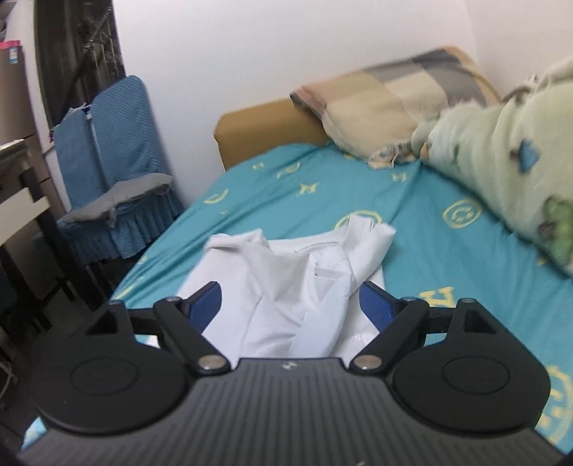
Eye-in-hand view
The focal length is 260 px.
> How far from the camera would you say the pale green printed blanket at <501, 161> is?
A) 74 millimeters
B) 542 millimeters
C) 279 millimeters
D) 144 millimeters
C) 279 millimeters
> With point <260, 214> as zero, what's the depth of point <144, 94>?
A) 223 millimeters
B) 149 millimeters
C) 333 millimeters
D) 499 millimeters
D) 499 millimeters
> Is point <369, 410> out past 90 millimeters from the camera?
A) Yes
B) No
B) No
